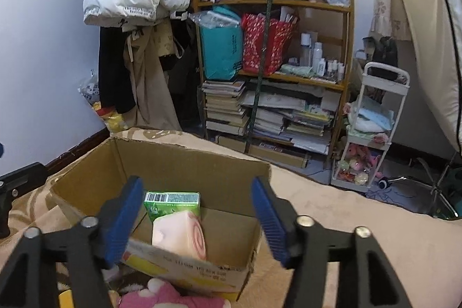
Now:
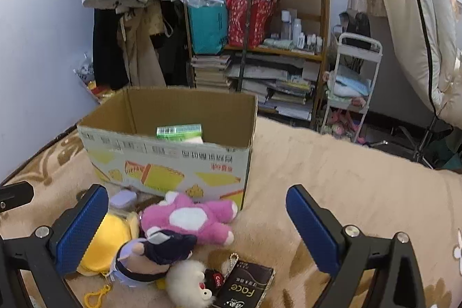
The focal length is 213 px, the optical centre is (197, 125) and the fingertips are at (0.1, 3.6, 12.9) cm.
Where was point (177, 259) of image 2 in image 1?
out of view
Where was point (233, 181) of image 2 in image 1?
[227, 286]
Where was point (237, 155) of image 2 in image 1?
[232, 273]
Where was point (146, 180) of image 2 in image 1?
[128, 259]
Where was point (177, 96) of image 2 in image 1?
[173, 155]
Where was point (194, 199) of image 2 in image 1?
[181, 290]
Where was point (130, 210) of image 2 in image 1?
[110, 288]
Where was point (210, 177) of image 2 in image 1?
[200, 279]
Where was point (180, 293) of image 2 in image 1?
out of view
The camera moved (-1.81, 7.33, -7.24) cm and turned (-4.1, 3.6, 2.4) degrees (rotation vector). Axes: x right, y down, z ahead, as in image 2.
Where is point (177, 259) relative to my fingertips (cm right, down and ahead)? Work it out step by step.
In image 1: out of view, so can't triangulate
Estimated depth ≈ 17.7 cm
Right of the camera ≈ -1.9 cm
Down from the camera ≈ 13.0 cm
From the fingertips = (right, down, depth) − fingertips = (-1.9, 13.0, 17.7) − (0.1, 3.6, 12.9) = (-2.0, 9.4, 4.8) cm
Between the fingers? no
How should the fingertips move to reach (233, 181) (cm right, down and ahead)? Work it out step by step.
In image 1: (227, 286)
Lens distortion: too large to triangulate
Estimated depth ≈ 24.0 cm
Right of the camera ≈ 4.3 cm
Down from the camera ≈ 6.5 cm
From the fingertips = (right, down, depth) − fingertips = (4.3, 6.5, 24.0) − (0.1, 3.6, 12.9) = (4.2, 2.9, 11.1) cm
Between the fingers? no
